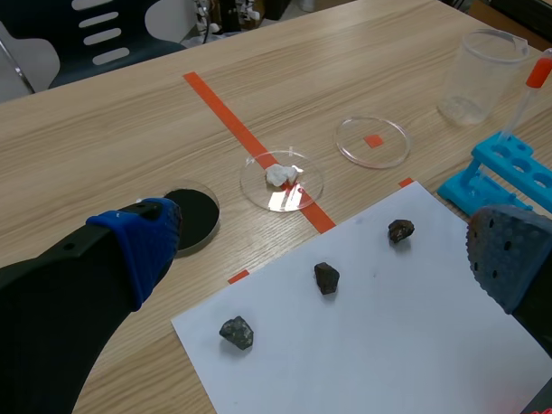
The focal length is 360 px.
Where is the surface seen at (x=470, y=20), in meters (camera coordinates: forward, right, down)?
(0.651, 0.361, -0.347)

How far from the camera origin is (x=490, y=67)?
0.40 m

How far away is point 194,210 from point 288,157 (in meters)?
0.13

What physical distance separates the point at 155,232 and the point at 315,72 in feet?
1.59

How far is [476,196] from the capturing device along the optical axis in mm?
370

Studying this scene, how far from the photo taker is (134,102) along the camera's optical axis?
0.47 meters

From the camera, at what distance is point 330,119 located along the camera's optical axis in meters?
0.46

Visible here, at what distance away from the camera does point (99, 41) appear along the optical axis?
1.00 metres

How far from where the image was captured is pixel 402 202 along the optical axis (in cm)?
37.8

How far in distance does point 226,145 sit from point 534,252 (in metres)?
0.38

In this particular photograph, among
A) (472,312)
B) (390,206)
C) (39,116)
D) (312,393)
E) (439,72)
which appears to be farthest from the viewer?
(439,72)

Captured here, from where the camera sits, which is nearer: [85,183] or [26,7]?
[85,183]

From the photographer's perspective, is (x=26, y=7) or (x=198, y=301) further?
(x=26, y=7)

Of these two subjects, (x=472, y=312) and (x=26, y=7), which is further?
(x=26, y=7)

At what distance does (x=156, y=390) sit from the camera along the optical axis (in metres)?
0.26

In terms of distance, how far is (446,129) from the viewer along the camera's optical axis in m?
0.46

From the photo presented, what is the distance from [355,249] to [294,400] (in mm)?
145

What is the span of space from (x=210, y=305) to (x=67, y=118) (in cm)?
31.6

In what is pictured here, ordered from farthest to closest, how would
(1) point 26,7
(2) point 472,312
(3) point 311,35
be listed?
(1) point 26,7 > (3) point 311,35 > (2) point 472,312

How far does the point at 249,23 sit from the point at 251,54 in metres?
1.65

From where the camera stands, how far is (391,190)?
15.35 inches

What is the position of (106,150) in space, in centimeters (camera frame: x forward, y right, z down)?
(41.4, -19.6, -6.5)

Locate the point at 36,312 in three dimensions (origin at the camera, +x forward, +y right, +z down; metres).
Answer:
(0.064, -0.043, 0.019)
